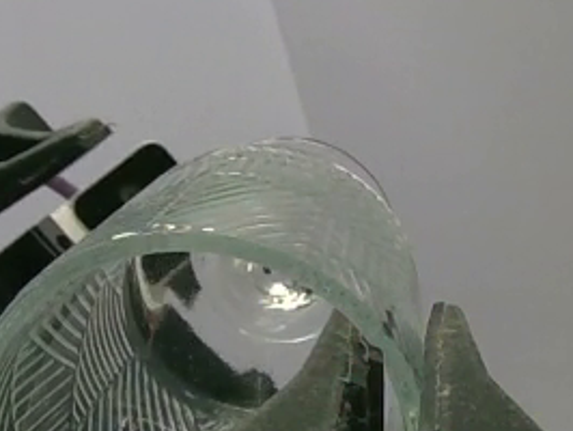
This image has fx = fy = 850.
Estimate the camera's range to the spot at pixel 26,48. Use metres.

0.86

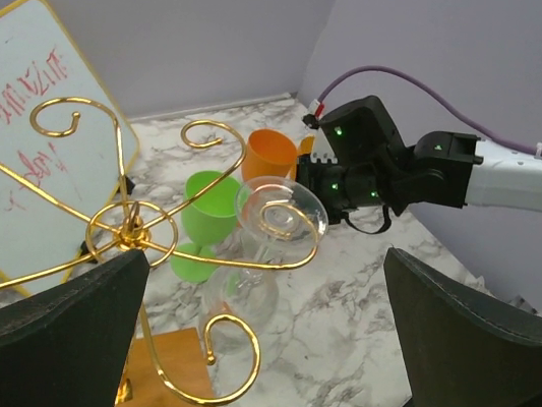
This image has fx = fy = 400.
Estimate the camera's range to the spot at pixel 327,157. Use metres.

0.54

